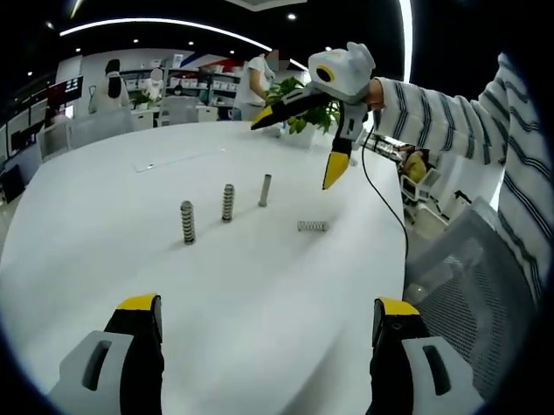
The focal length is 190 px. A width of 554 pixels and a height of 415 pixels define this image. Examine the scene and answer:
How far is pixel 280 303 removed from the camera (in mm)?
175

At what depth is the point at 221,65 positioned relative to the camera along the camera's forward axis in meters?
4.467

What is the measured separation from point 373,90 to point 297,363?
0.342 meters

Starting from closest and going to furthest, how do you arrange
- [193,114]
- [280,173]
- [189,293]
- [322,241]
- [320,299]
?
[189,293], [320,299], [322,241], [280,173], [193,114]

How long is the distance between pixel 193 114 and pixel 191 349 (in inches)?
107.87

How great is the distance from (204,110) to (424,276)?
3.483 m

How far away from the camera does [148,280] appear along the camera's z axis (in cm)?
15.4

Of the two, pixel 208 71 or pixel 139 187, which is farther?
pixel 208 71

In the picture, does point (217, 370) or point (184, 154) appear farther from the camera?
point (184, 154)

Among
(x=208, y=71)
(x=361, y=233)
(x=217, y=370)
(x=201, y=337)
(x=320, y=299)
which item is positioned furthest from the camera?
(x=208, y=71)

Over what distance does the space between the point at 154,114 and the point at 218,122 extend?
198.1 cm

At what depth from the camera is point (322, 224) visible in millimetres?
305

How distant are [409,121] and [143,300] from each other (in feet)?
1.161

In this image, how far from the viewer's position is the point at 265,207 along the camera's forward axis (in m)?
0.329

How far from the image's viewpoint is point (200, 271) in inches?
7.35

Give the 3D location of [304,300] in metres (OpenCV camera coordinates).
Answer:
(0.031, 0.101, 0.184)

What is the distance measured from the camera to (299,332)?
14.9 cm

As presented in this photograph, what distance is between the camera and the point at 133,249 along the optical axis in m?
0.180

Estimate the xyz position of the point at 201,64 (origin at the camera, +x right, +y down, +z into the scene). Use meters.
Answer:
(-2.312, -4.548, 4.152)

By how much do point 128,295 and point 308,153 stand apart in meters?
0.782

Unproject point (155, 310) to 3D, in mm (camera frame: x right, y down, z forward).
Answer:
(-67, 57, 75)

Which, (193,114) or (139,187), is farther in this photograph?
(193,114)

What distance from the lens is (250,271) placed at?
20.4 cm
